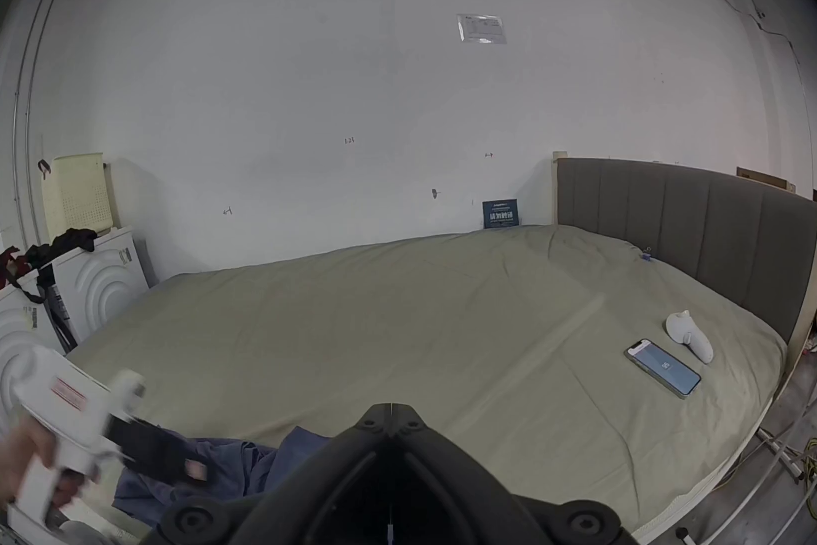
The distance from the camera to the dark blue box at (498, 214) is 1.248 meters.
